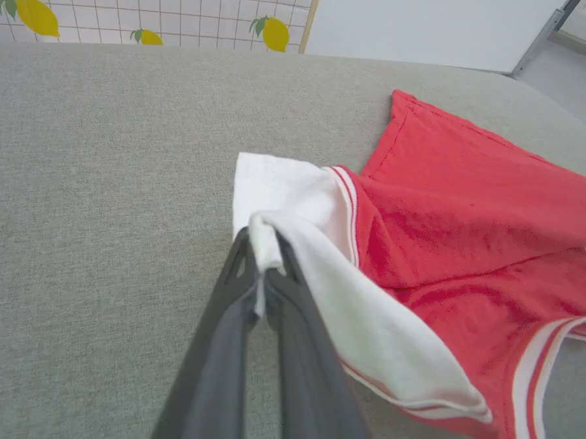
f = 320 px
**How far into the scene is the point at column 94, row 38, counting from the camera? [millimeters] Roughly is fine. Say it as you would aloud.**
seven hundred nineteen millimetres

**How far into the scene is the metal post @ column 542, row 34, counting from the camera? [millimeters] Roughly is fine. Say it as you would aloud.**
one thousand four hundred thirty-one millimetres

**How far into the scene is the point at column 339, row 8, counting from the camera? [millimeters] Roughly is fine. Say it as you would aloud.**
one thousand seventy-six millimetres

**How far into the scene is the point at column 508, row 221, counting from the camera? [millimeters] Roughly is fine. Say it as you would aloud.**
two hundred sixty-three millimetres

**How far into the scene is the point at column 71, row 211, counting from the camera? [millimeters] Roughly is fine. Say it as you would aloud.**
one hundred eighty-three millimetres

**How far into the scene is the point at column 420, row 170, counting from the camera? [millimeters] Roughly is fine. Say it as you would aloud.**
three hundred five millimetres

